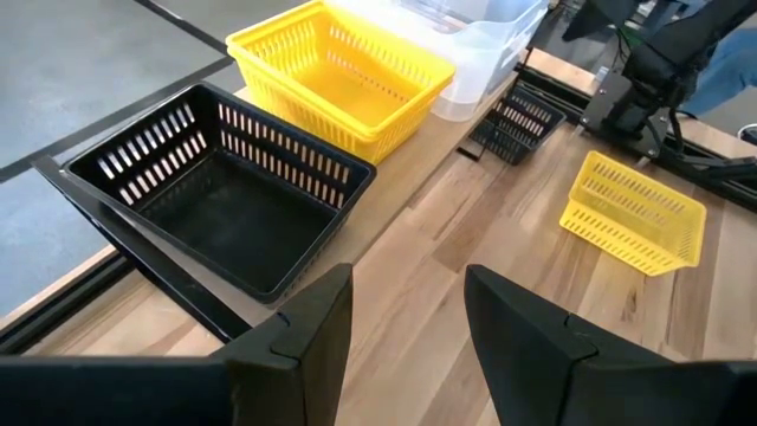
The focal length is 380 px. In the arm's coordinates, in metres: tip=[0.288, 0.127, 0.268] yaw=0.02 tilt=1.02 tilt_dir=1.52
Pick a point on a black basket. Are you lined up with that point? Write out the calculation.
Black basket: pixel (219, 176)
Going straight down, the gripper lands: below the picture
Error right in the picture ≈ -0.124 m
Error up in the picture ≈ 0.158 m
Picture right, in the arm's axes = (cos(yaw), sin(yaw)) = (cos(0.02), sin(0.02)) = (1.000, 0.020)
Picture up, in the arm's axes = (-sin(yaw), cos(yaw)) = (-0.020, 1.000)
Move = error right × picture right + error up × picture up = -0.124 × (1.000, 0.020) + 0.158 × (-0.020, 1.000) = (-0.127, 0.156) m
Target = tip + move = (0.288, 0.127) + (-0.127, 0.156) = (0.161, 0.283) m
Length of the move = √((-0.127)² + 0.156²) = 0.201 m
Lined up (within 0.02 m)? 0.201 ≥ 0.02, so no
